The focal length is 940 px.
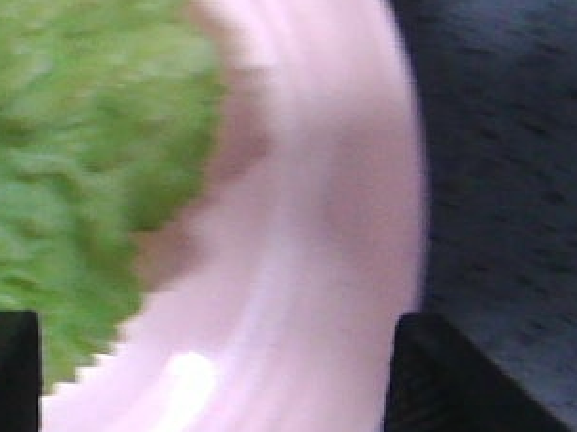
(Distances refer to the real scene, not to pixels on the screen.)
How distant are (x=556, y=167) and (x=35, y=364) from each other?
0.125 meters

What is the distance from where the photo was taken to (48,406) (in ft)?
0.680

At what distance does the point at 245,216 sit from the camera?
0.655 feet

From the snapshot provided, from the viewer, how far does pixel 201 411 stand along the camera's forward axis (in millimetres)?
201

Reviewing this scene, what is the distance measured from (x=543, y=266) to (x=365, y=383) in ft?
0.153

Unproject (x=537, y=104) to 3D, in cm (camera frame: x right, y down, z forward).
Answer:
(5.1, -2.3, 19.9)

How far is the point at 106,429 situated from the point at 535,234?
9.9 centimetres

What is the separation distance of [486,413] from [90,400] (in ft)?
0.421

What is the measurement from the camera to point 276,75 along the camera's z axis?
0.193 m

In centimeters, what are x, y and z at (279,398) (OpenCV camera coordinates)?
(-0.2, 3.7, 19.5)

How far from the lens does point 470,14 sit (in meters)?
0.198

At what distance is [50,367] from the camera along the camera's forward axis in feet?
0.648

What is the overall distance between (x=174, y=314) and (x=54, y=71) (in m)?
0.057

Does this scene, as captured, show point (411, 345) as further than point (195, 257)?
No

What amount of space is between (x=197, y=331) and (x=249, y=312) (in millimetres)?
12

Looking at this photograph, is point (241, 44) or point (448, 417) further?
point (241, 44)

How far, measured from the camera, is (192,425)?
0.201 meters

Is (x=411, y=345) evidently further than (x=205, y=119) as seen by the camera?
No

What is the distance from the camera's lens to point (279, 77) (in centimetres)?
19.3

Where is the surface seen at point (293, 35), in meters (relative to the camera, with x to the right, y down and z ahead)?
(0.001, -0.036, 0.189)

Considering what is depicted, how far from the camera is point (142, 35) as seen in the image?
18.5 cm
